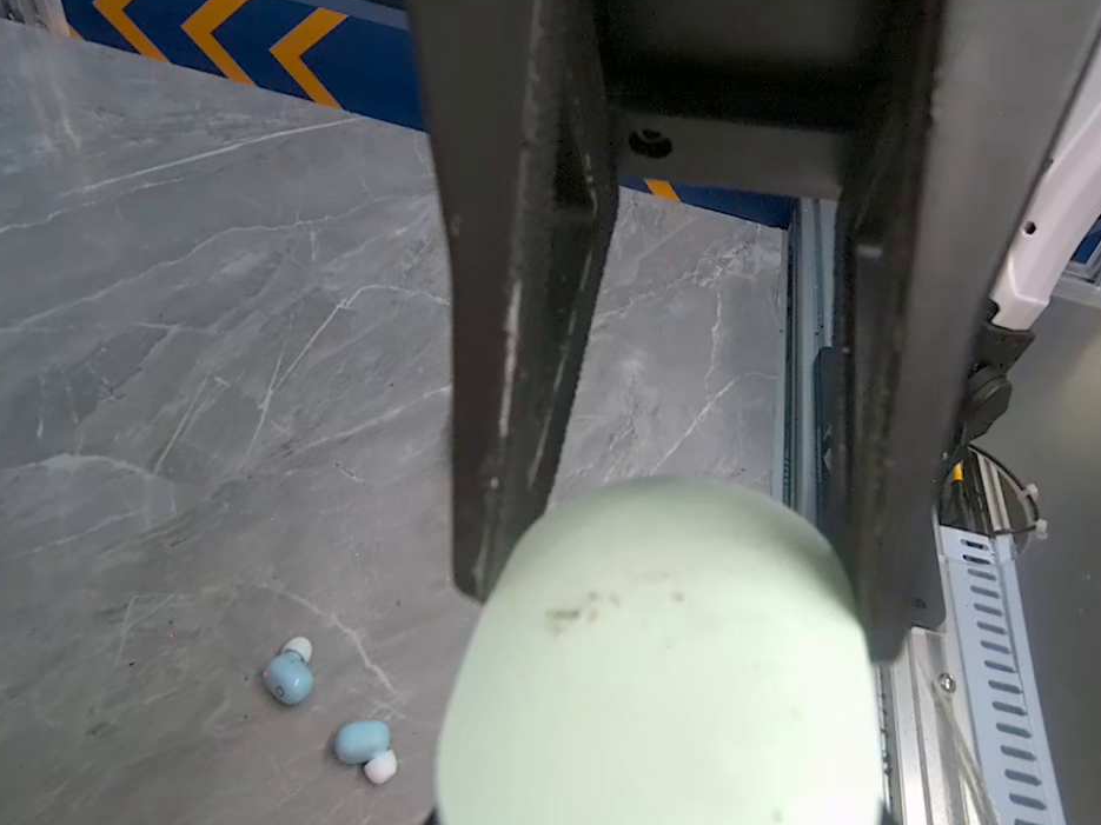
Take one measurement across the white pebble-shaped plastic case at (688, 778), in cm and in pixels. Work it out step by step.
True size ≈ 3.9 cm
Opposite edges: (436, 778), (880, 778)
Size in the image = 880 − 436 = 444 px
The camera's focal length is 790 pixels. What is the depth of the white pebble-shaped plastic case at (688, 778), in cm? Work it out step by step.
Depth = focal length × true size / size in the image = 790 × 3.9 / 444 = 6.9 cm
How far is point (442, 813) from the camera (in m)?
0.066
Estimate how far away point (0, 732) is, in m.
0.314
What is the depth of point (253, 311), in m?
0.497
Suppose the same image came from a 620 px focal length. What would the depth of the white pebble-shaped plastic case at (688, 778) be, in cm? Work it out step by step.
Depth = focal length × true size / size in the image = 620 × 3.9 / 444 = 5.4 cm
